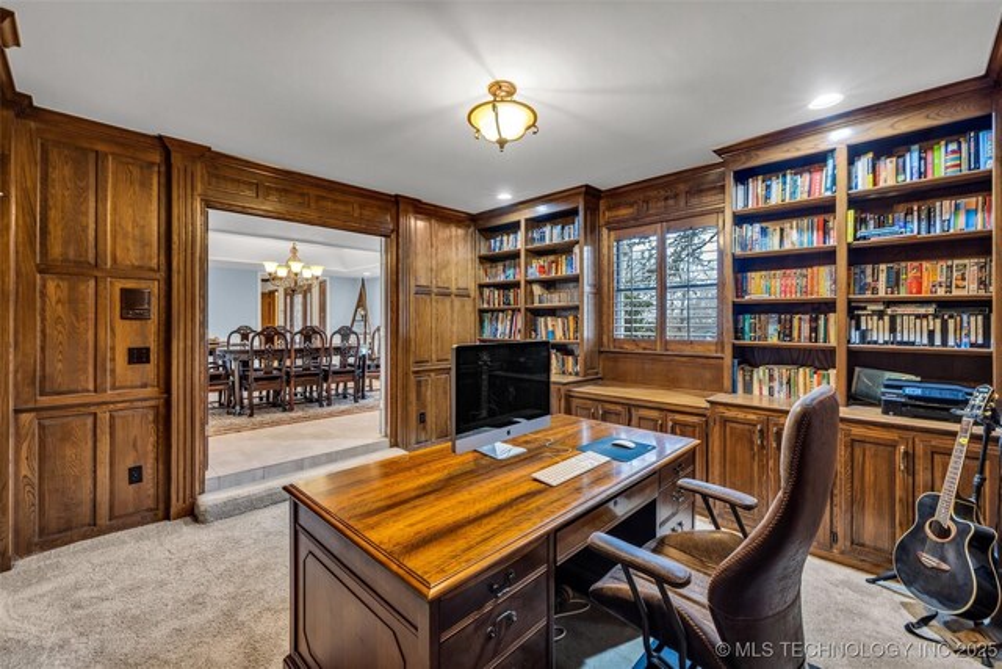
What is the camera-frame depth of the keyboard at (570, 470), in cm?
179.0
